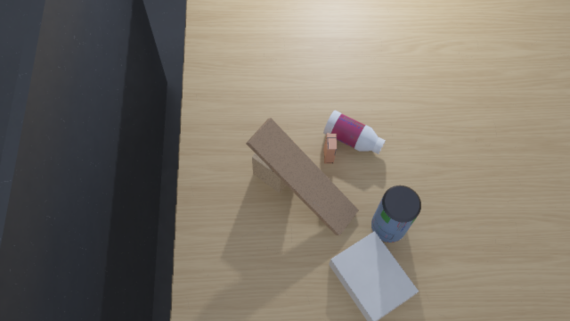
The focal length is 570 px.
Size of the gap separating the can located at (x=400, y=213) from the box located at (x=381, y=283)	0.3in
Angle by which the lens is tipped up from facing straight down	25°
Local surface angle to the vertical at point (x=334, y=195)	60°
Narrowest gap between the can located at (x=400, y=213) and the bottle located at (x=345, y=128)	4.1in
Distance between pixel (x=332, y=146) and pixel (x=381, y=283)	10.3in
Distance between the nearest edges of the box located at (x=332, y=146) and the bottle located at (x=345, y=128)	0.4in
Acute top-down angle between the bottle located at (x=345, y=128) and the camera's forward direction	64°
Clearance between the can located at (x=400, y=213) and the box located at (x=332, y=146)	5.0in
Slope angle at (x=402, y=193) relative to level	0°
